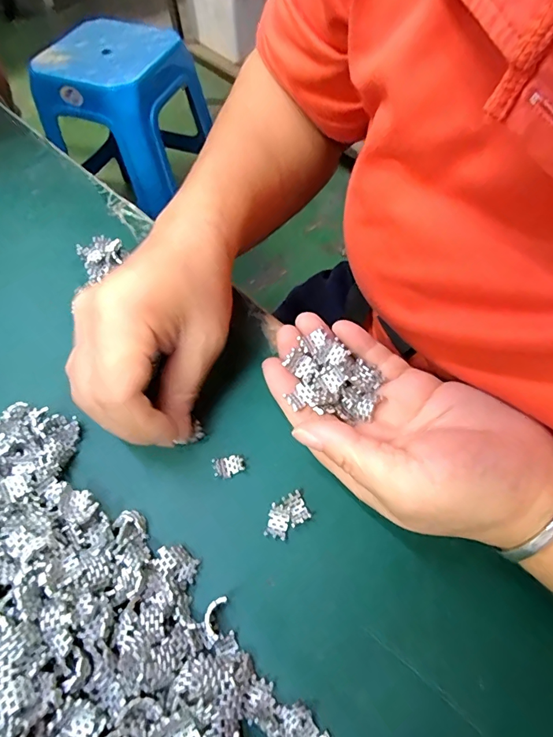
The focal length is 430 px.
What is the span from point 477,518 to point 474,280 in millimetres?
99

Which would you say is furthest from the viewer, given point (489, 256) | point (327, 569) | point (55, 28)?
point (55, 28)

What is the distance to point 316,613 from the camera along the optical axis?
0.651 ft

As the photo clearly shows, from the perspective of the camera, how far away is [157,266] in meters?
0.203

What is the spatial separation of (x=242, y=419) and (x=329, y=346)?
0.222ft

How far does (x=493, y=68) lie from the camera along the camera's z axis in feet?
0.496

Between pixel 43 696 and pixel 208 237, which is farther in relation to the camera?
pixel 208 237

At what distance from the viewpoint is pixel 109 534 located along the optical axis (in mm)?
211

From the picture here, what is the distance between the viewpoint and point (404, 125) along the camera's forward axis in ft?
0.571

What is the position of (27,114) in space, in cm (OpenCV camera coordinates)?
(-97.8, -99.6, 172.8)

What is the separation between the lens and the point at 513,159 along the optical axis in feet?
0.526

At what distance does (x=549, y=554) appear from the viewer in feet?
0.543

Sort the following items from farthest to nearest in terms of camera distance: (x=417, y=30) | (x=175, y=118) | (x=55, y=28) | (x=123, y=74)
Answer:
(x=55, y=28) > (x=175, y=118) > (x=123, y=74) > (x=417, y=30)

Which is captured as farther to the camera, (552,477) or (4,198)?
(4,198)

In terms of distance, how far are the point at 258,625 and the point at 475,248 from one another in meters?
0.193

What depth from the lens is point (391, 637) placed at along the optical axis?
192mm

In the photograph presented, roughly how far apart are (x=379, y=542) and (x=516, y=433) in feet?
0.275

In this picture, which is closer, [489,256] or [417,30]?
[417,30]

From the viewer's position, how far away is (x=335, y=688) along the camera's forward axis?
0.182 m

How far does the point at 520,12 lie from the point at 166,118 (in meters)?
1.384

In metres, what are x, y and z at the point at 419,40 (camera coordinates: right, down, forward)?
(0.051, -0.116, 0.155)

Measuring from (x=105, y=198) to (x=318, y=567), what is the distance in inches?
12.66

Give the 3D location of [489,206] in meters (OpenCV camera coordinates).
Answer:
(0.085, -0.065, 0.173)
